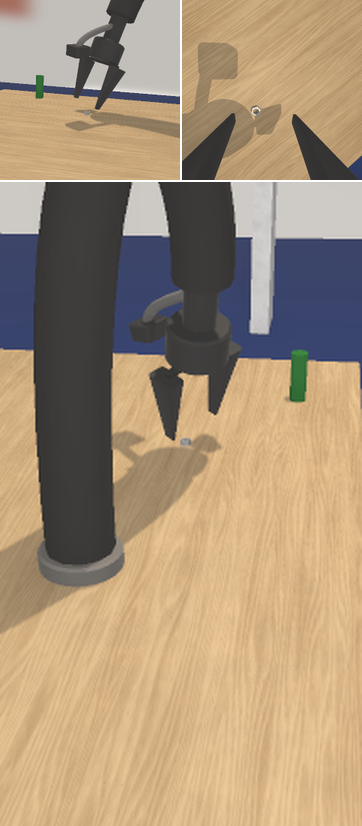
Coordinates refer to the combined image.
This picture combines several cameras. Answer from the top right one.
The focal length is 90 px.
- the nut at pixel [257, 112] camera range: 140 mm
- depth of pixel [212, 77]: 120 mm
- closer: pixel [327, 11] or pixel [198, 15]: pixel [198, 15]
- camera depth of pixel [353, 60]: 178 mm
